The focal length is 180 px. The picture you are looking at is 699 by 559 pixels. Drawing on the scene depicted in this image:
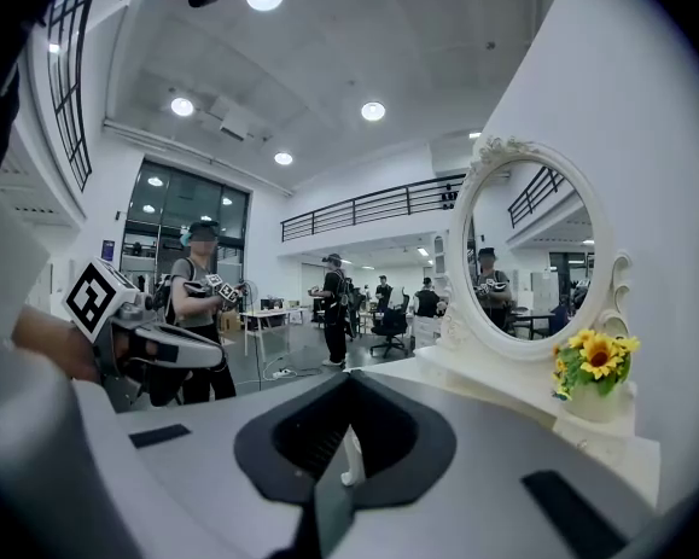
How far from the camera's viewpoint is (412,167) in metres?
4.307

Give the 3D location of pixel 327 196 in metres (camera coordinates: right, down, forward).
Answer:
(-0.697, -2.684, 5.593)

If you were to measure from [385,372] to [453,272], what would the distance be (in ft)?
1.642

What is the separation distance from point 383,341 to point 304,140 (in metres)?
5.814

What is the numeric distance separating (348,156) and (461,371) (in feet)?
19.871

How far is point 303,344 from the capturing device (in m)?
3.560

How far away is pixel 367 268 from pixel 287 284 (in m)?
3.652

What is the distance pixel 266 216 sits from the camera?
591.2cm

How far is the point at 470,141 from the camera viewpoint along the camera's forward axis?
387.5 centimetres

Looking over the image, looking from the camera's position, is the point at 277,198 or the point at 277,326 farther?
the point at 277,198

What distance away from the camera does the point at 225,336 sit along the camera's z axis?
3.791 metres

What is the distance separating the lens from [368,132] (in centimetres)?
420.0

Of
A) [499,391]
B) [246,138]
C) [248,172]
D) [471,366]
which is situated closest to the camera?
[499,391]

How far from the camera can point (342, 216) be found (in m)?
5.212

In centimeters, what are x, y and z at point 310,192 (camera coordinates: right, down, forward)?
(-135.0, -305.3, 602.4)

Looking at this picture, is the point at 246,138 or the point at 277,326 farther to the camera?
the point at 246,138

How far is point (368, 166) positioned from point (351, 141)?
0.852 m

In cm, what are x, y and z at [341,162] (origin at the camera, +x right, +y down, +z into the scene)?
(-26.7, -370.2, 523.8)

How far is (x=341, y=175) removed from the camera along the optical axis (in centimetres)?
541.9

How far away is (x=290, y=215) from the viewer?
6.401 m

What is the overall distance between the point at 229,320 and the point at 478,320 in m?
5.303

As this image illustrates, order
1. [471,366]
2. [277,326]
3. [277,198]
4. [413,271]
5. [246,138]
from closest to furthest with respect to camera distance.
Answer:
[471,366], [277,326], [246,138], [277,198], [413,271]

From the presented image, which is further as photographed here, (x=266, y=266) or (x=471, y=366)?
(x=266, y=266)
